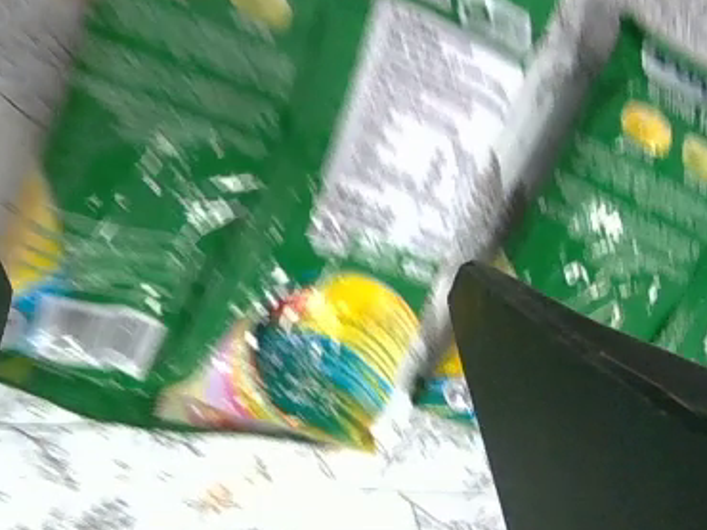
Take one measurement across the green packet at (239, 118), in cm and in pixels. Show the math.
Real span ≈ 11.8 cm
Edges: (81, 52), (462, 211)
Span in the image = √((462 - 81)² + (211 - 52)²) = 413 px
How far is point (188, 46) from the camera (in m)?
0.188
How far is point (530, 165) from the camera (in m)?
0.254
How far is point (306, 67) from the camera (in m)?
0.195
